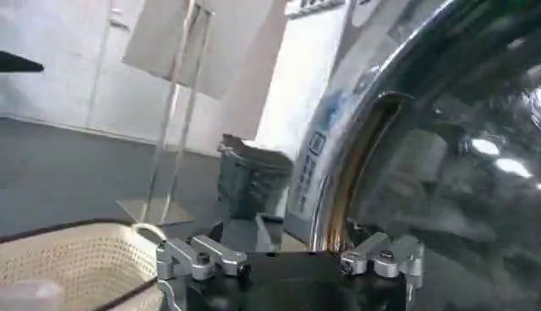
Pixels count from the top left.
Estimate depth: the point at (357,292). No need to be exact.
5 inches
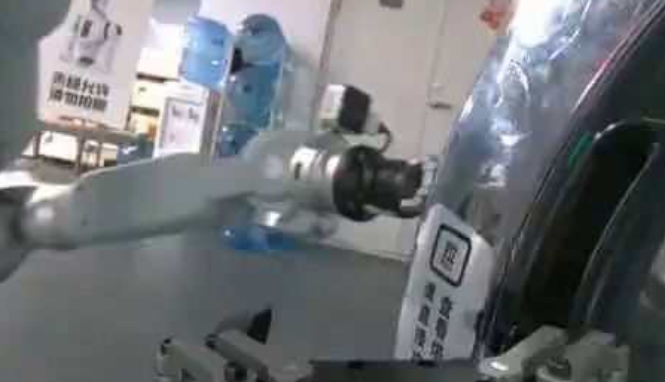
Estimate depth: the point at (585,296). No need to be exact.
6 inches
